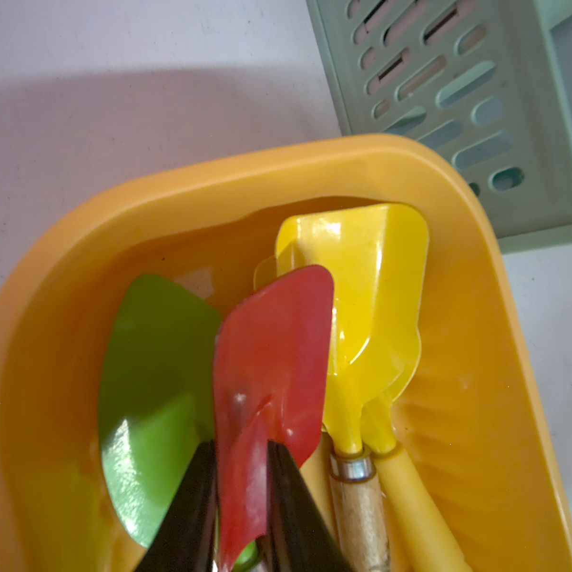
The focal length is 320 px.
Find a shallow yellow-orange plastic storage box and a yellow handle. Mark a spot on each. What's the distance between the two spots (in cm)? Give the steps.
Shallow yellow-orange plastic storage box: pixel (27, 491), depth ≈ 6.7 cm
Yellow handle: pixel (434, 549), depth ≈ 14.0 cm
Offset across the image ≈ 14.7 cm
Depth offset = 14.0 - 6.7 = 7.3 cm
Total distance = sqrt(offset across the image^2 + depth offset^2) = sqrt(14.7^2 + 7.3^2) = 16.4 cm
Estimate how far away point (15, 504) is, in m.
0.061
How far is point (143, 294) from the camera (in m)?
0.109
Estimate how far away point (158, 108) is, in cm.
14.3
